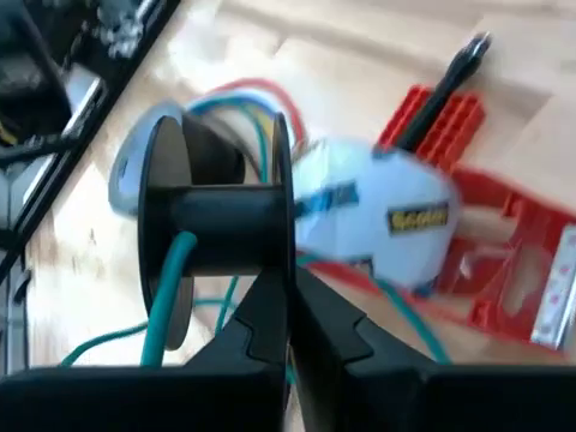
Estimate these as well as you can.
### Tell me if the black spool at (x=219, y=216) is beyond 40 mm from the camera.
Yes.

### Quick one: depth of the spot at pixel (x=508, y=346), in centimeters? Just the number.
18.4

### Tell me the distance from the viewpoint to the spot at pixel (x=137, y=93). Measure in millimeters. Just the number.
583

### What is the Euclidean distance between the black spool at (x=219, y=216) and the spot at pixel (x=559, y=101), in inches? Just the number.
7.7

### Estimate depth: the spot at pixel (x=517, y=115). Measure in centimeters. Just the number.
21.8

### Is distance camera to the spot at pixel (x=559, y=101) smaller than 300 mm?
Yes.

